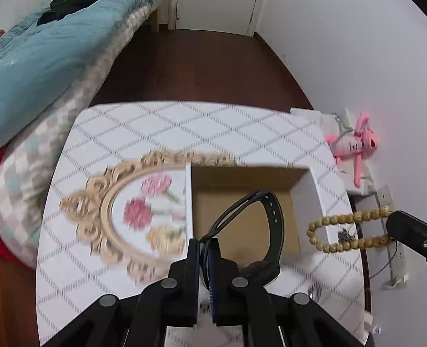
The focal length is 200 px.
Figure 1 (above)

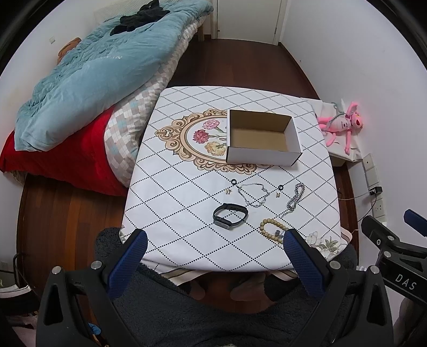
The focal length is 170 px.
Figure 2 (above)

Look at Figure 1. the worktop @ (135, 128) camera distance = 0.339 metres
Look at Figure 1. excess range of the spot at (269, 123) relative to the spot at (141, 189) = 0.120 metres
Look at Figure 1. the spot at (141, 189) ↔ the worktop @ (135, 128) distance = 0.129 metres
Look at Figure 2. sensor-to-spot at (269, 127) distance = 0.443 metres
